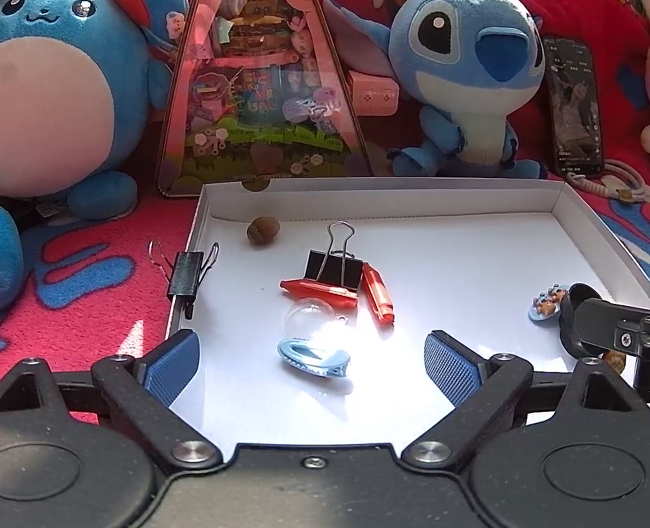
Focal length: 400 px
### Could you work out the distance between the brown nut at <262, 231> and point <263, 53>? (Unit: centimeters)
13.3

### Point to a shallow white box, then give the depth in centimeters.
<370, 193>, 28.8 cm

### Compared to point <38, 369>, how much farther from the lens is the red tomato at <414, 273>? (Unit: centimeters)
Can't see any red tomato

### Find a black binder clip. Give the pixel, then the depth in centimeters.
<335, 264>, 24.1 cm

